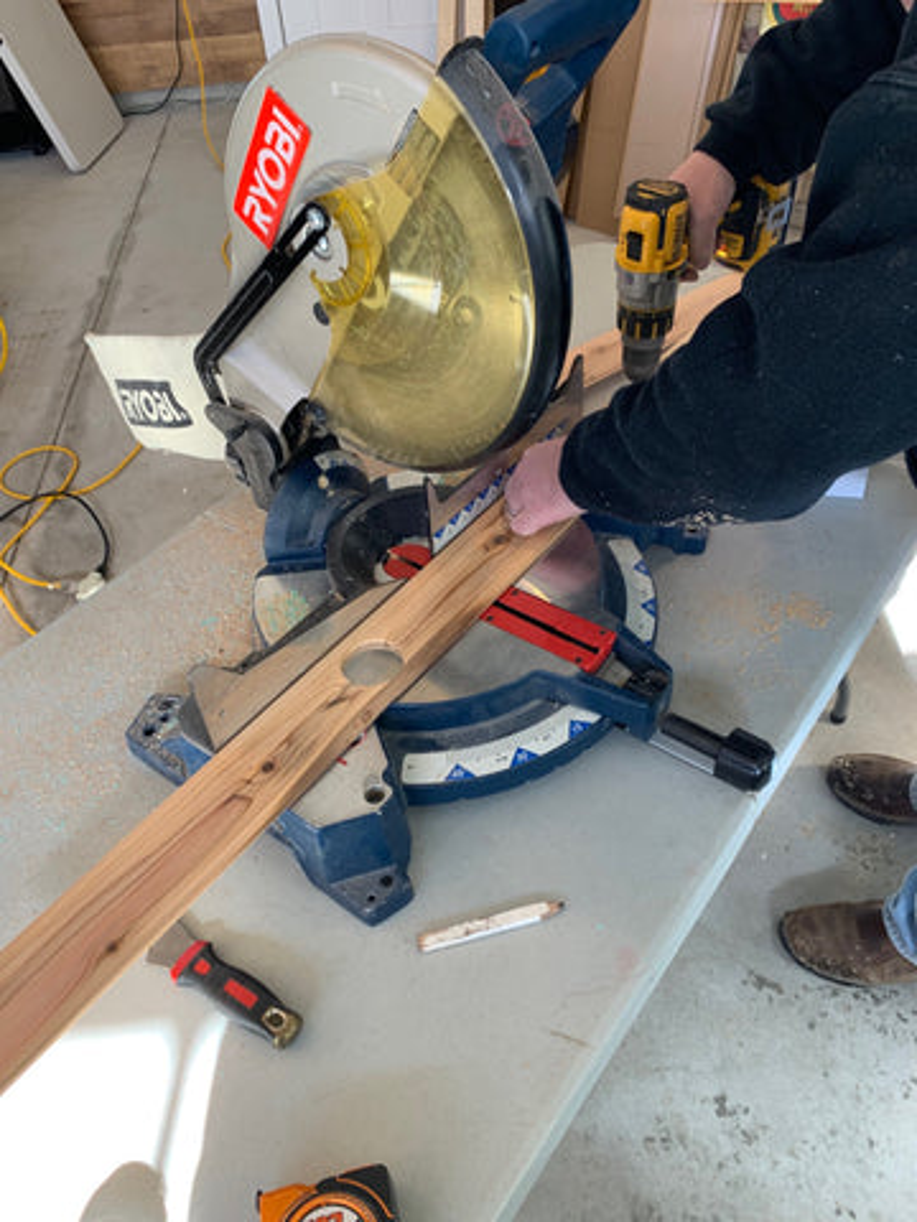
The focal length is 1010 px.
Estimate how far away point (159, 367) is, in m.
0.93
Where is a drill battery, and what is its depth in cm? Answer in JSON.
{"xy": [755, 222], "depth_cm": 113.8}
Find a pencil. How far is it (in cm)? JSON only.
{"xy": [490, 925], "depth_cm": 76.8}
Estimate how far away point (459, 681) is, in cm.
82.7
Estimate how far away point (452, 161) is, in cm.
67.2
